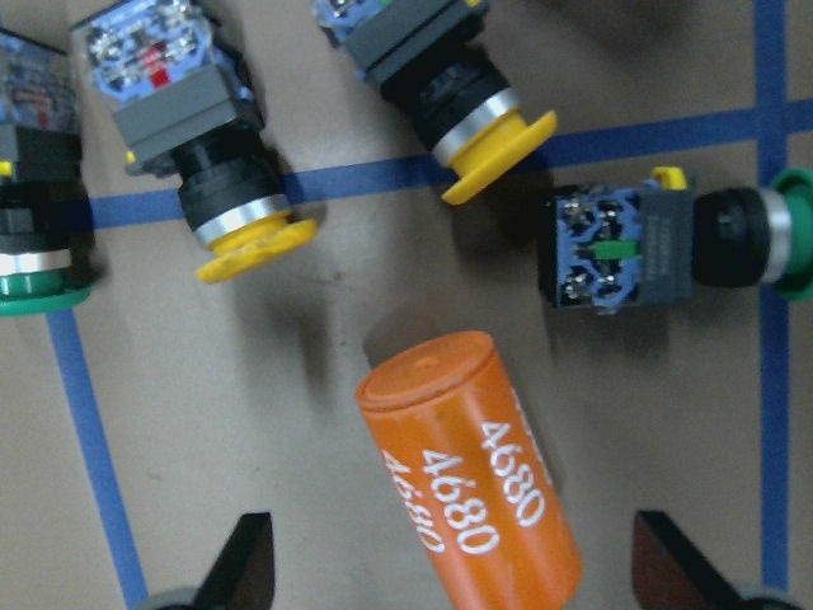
What is the lateral distance, with direction, from the gripper tips to the orange cylinder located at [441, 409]? [millimetres] Number only. Positive means right.
-4
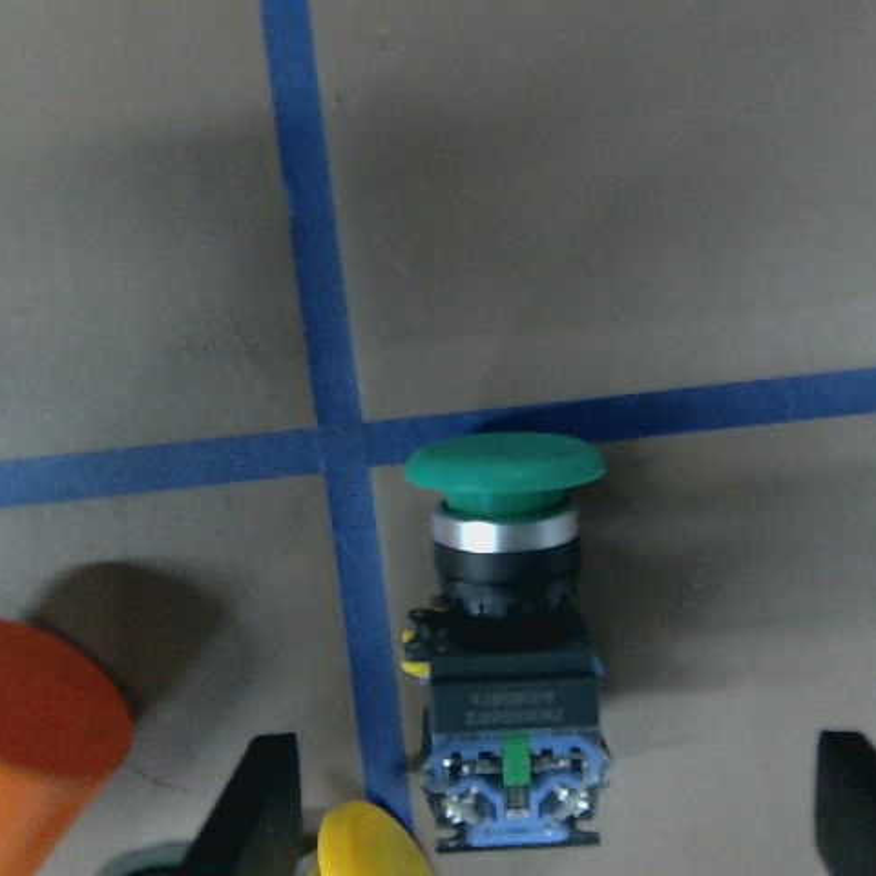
What is the lateral distance, with direction, from the gripper tips to the orange cylinder? [millimetres] Number only. Positive means right.
-99
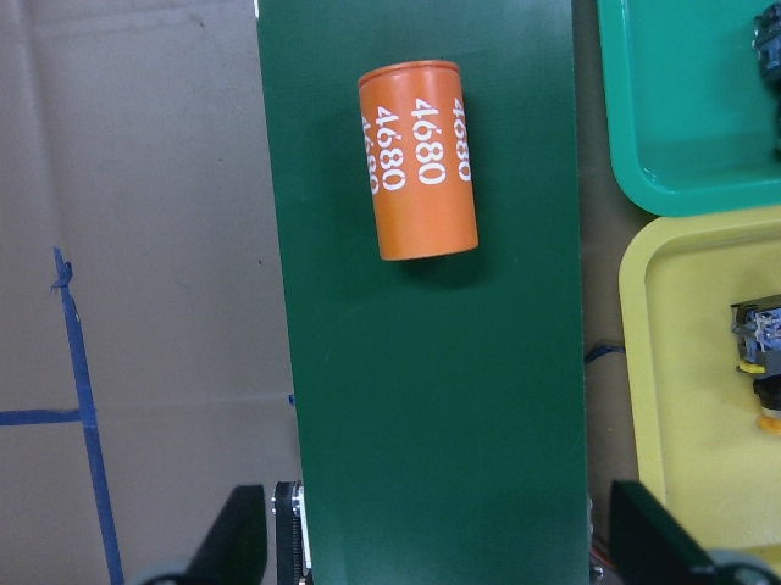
What is the lateral distance, with direction, from the gripper tips to the orange cylinder? [millimetres] Number only. Count right as positive.
-3
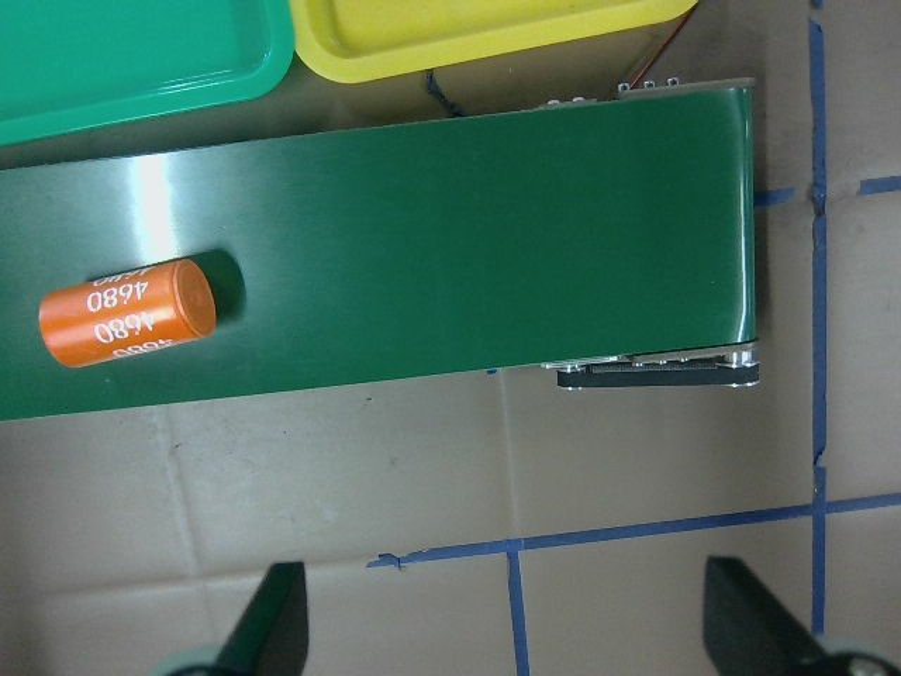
What is the lateral distance, with direction, from the gripper tips to the orange cylinder? [millimetres] Number only. Count right as positive.
-178
